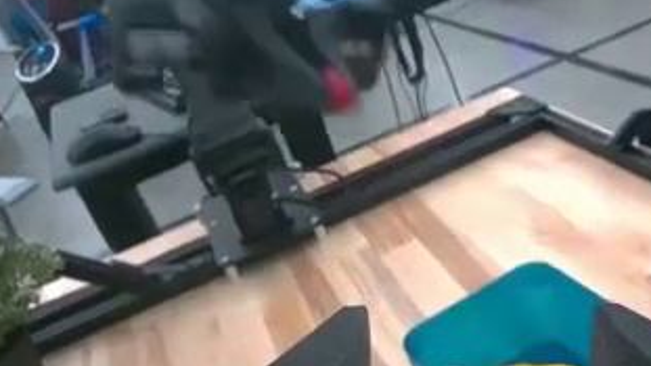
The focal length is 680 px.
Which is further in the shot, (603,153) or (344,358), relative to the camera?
(603,153)

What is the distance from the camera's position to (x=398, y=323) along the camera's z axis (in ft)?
1.956

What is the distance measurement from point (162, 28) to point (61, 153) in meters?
0.901

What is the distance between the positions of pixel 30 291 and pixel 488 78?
3.257m

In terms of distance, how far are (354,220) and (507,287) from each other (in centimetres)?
32.2

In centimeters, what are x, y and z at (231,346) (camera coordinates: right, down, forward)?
(-8.7, 15.7, 65.9)

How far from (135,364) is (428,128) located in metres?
0.483

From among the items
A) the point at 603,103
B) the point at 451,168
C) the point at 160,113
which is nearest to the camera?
the point at 451,168

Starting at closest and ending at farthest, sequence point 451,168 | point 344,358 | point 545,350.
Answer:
1. point 344,358
2. point 545,350
3. point 451,168

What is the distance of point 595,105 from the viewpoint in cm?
289.8

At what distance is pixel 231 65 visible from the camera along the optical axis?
15.72 inches

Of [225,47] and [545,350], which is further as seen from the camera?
[545,350]

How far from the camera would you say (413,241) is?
0.710 metres

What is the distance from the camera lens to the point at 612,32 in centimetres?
358.0

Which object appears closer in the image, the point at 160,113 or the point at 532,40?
the point at 160,113

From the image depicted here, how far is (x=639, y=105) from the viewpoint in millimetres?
2779

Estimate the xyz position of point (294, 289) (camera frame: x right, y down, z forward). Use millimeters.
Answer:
(-30, 111, 707)

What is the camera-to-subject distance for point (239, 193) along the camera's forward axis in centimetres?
77.4

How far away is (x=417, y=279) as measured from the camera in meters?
0.648

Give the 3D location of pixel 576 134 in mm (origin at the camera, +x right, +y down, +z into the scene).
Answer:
(296, -57, 770)

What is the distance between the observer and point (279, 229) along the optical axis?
0.789 m

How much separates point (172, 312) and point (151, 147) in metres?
0.418

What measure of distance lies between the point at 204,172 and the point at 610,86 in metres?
2.725
